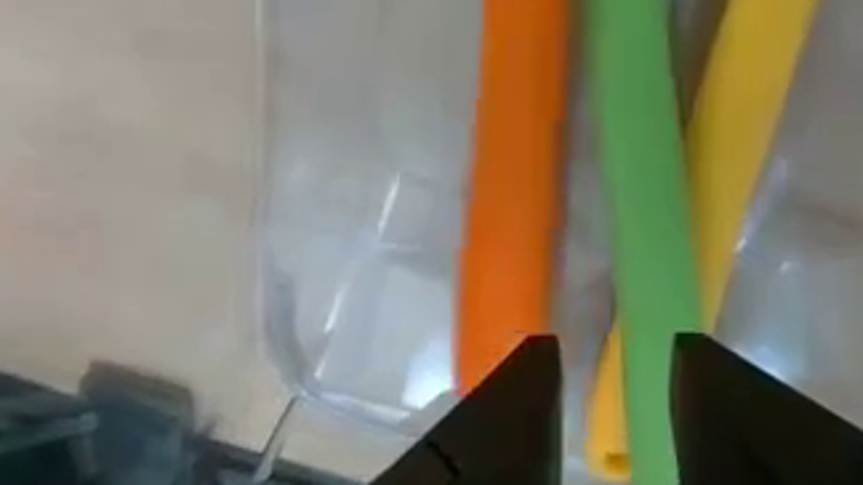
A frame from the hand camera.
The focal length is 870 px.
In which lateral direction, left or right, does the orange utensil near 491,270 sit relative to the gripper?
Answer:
Left.
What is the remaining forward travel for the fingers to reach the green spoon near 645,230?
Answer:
Approximately 2.6cm.
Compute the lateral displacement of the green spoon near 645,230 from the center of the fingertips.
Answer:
Right by 0.7cm.
